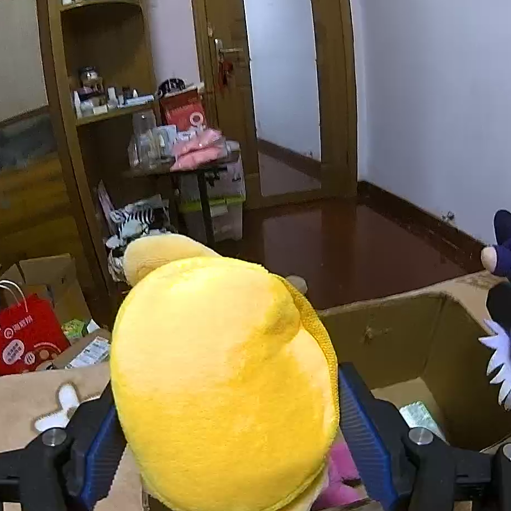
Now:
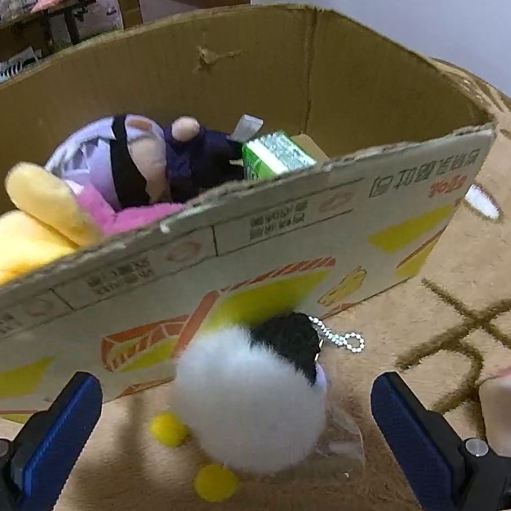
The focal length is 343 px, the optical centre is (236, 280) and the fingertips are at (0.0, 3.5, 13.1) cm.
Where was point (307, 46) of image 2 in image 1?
[434, 323]
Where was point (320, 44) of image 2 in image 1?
[443, 322]
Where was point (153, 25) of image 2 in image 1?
[339, 308]
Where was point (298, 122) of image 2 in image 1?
[417, 370]
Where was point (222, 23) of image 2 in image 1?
[383, 311]
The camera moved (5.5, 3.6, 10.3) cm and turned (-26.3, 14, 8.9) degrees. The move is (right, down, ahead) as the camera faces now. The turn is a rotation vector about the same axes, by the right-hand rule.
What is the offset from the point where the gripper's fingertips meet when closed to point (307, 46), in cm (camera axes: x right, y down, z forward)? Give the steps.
Same point in image 1: (434, 323)
Lens distortion: too large to triangulate
Estimated depth: about 17.9 cm
Right of the camera: about 4.5 cm
Down from the camera: about -14.9 cm
From the fingertips = (right, down, depth) - fingertips = (4.5, -14.9, 17.9) - (0.0, 3.5, 13.1) = (4.5, -18.4, 4.8) cm
Would the fingertips close on that exact spot? no
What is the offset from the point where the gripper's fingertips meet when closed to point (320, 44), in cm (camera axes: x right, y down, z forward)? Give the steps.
Same point in image 1: (443, 322)
Lens distortion: too large to triangulate
Estimated depth: about 17.5 cm
Right of the camera: about 5.3 cm
Down from the camera: about -14.9 cm
From the fingertips = (right, down, depth) - fingertips = (5.3, -14.9, 17.5) - (0.0, 3.5, 13.1) = (5.3, -18.4, 4.4) cm
Would the fingertips close on that exact spot? no
